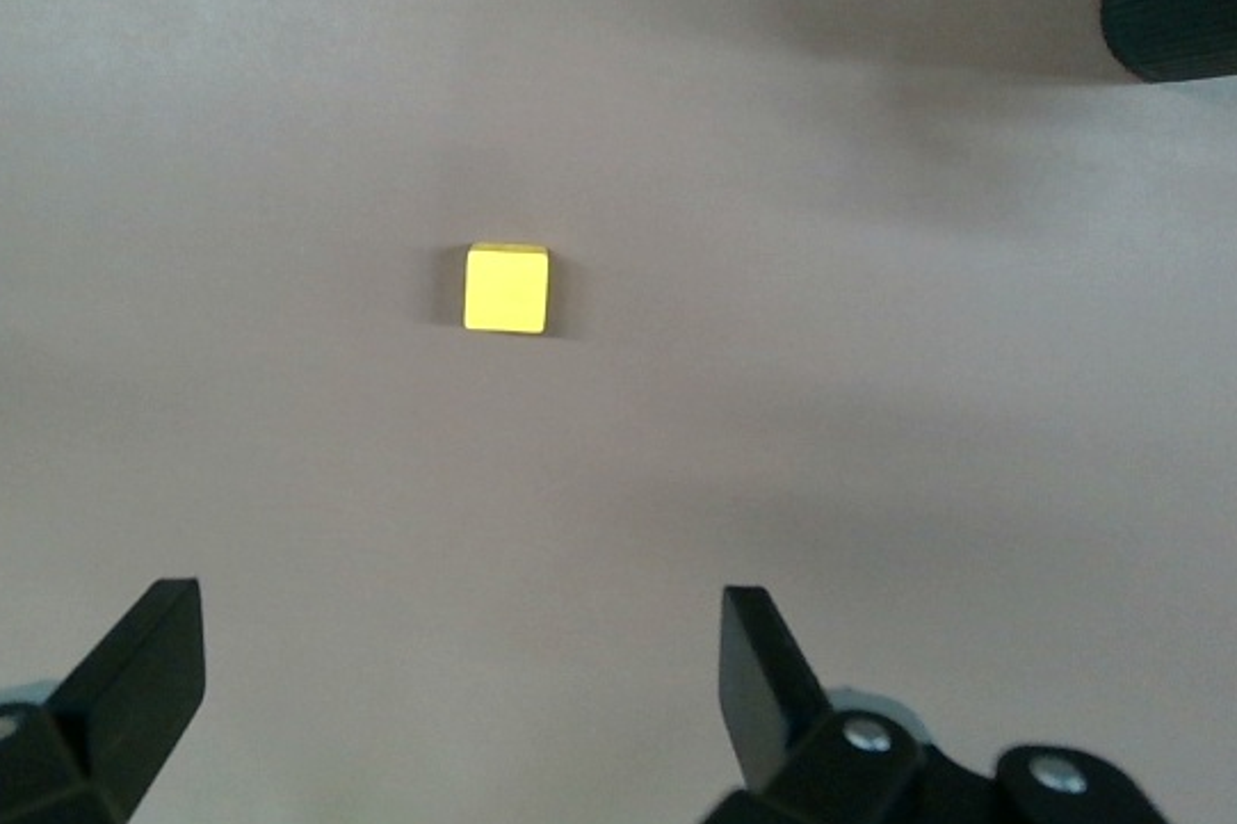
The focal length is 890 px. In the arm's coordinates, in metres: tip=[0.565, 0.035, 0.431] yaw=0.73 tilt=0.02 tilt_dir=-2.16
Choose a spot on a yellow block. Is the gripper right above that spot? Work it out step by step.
Yellow block: at (505, 272)
Going straight down, the gripper lands at: (515, 307)
Offset right in the picture ≈ -0.006 m
Offset up in the picture ≈ 0.022 m
Picture right, in the arm's axes = (cos(yaw), sin(yaw)) = (cos(0.73), sin(0.73)) = (0.745, 0.667)
Picture up, in the arm's axes = (-sin(yaw), cos(yaw)) = (-0.667, 0.745)
Move = offset right × picture right + offset up × picture up = -0.006 × (0.745, 0.667) + 0.022 × (-0.667, 0.745) = (-0.019, 0.012) m
Goal = tip + move = (0.565, 0.035) + (-0.019, 0.012) = (0.546, 0.047) m
Length of the move = √((-0.019)² + 0.012²) = 0.022 m
Lined up (within 0.02 m)? 0.022 ≥ 0.02, so no
